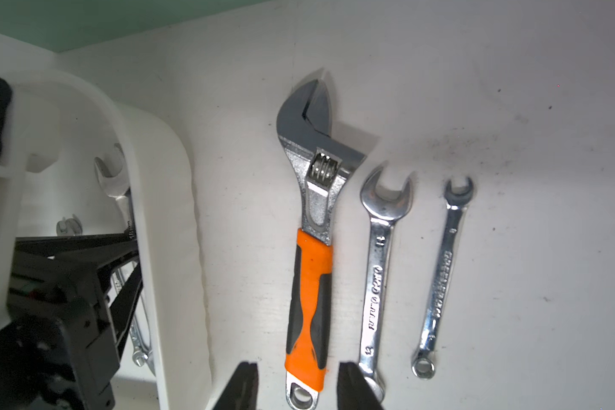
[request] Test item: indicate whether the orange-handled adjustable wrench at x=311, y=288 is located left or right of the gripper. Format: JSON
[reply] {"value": "right"}
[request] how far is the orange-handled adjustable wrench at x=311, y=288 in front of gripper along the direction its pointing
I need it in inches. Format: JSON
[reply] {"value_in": 3.1}
